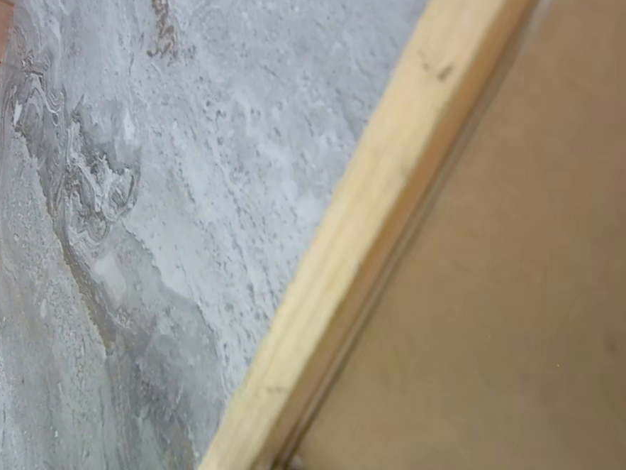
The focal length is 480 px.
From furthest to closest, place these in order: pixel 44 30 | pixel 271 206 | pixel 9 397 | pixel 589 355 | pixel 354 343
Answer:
pixel 44 30
pixel 9 397
pixel 271 206
pixel 354 343
pixel 589 355

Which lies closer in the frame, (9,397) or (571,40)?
(571,40)

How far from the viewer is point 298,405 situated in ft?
0.332

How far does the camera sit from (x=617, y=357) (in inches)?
2.96

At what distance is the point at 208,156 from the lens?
0.551 ft

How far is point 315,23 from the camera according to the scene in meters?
0.146

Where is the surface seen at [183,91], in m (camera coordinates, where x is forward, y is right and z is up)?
(0.187, -0.052, 0.052)

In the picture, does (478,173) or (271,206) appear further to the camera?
(271,206)

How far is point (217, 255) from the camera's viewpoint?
15.5 centimetres

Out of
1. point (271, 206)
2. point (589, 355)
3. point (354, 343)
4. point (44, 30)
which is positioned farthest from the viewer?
point (44, 30)

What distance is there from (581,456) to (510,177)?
0.137ft

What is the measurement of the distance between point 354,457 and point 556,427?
37mm

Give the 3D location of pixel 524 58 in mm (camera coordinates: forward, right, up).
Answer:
(93, 34, 27)

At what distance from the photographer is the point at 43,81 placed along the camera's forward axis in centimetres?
31.0

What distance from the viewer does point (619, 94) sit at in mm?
83

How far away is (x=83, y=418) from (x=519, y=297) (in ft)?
0.622

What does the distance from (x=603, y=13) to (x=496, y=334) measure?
4.8 cm

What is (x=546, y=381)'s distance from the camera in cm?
7.9

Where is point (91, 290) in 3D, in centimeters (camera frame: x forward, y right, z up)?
(21.0, -10.6, -2.5)

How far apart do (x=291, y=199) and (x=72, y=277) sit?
5.95 inches

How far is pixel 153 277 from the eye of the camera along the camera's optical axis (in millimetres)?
177

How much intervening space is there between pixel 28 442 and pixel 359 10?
0.835 feet
